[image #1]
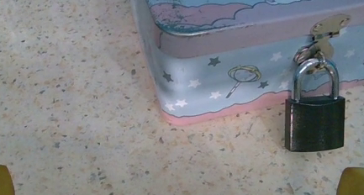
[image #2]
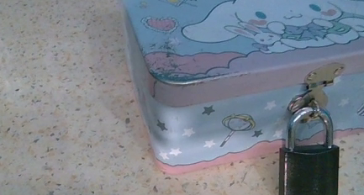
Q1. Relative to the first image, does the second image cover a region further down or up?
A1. up

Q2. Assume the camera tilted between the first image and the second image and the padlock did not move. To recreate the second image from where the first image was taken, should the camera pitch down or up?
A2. up

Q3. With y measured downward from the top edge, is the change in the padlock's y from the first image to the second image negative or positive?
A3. positive

